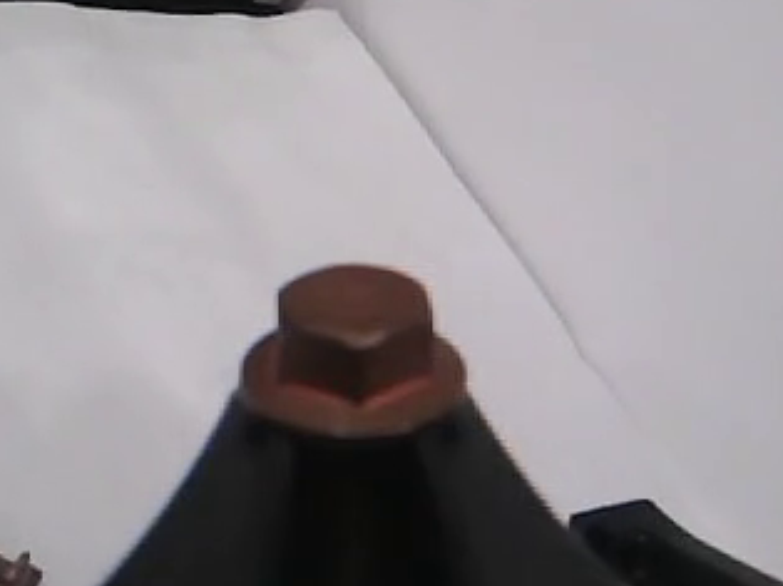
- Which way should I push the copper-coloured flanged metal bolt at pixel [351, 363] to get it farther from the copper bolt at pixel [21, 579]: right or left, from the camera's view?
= right
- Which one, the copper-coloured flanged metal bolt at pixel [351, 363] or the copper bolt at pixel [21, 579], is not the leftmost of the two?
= the copper-coloured flanged metal bolt
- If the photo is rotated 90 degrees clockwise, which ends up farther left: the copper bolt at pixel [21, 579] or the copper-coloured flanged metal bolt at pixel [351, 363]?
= the copper bolt
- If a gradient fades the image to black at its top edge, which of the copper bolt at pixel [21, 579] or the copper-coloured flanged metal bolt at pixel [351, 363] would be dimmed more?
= the copper-coloured flanged metal bolt
